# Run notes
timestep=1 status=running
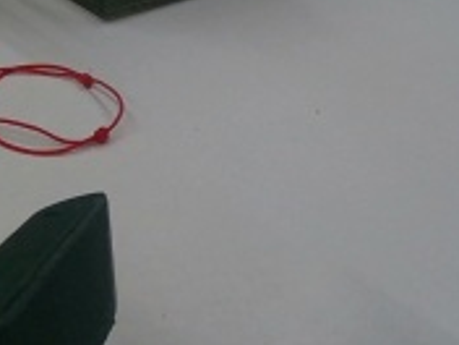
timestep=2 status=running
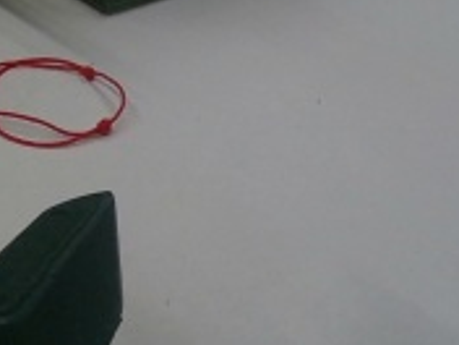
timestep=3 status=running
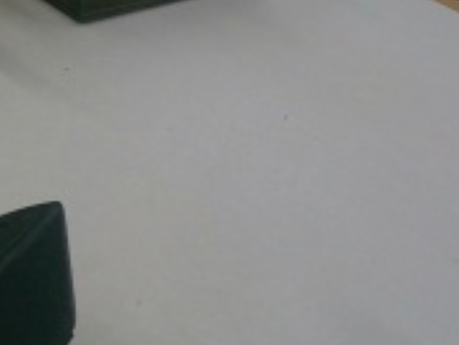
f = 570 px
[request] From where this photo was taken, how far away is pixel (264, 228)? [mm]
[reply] Maybe 192 mm.
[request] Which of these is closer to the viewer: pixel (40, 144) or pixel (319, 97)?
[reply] Pixel (40, 144), it seems.
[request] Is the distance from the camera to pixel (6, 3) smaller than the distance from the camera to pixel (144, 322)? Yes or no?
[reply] no
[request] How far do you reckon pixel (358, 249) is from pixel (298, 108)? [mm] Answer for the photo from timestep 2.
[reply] roughly 76 mm
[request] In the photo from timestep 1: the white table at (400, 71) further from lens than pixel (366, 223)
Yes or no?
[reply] yes
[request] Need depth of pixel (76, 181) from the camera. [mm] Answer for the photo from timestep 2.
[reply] Roughly 186 mm.
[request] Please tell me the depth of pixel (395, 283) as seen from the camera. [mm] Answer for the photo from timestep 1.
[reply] Roughly 169 mm.
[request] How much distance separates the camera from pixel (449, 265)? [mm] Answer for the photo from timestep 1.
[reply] Roughly 178 mm from the viewpoint.
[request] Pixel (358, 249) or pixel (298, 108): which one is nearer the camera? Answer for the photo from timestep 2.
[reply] Pixel (358, 249), I think.
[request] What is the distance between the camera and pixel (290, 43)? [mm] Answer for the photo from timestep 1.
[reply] Close to 280 mm.
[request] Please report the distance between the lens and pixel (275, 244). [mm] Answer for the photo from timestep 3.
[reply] Roughly 187 mm.
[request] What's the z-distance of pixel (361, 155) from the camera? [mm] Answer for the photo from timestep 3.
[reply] It's about 237 mm away.
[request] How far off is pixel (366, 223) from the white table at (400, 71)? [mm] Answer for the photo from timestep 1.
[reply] About 114 mm apart.
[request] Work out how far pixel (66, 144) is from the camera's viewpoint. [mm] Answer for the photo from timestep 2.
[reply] The depth is 199 mm.
